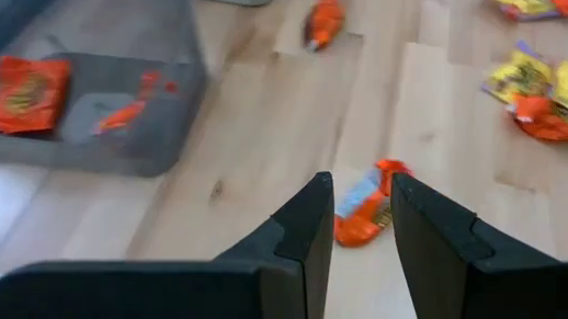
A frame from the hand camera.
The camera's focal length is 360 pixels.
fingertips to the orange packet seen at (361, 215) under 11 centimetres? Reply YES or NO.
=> NO
